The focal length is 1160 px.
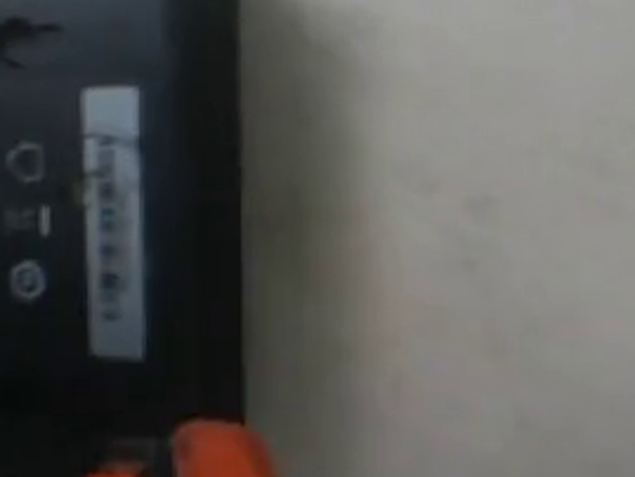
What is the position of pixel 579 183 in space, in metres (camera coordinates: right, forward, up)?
(0.038, 0.177, 0.008)

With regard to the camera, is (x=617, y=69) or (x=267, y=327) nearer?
(x=617, y=69)

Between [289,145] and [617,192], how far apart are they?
51 millimetres

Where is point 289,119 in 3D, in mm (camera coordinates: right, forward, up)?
(-5, 191, 20)

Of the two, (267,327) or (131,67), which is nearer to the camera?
(131,67)

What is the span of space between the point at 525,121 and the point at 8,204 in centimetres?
8.0

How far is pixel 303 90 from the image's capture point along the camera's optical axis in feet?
0.622

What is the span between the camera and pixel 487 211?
182 mm

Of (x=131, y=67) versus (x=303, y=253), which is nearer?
(x=131, y=67)

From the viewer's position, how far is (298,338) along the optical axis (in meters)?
0.193

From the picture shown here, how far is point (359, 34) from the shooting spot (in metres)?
0.186

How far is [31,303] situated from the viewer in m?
0.179

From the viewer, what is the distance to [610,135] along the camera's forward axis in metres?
0.176

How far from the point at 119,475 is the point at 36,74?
0.090m

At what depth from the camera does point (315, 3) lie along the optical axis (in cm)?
18.8

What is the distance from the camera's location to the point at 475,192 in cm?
18.2

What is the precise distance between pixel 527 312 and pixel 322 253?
0.033 m

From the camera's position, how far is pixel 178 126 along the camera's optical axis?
17.1 cm

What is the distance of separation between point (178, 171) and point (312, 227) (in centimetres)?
2.9

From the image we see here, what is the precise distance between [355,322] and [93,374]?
4.3 centimetres

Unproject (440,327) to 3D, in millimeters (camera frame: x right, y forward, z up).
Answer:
(19, 186, -14)
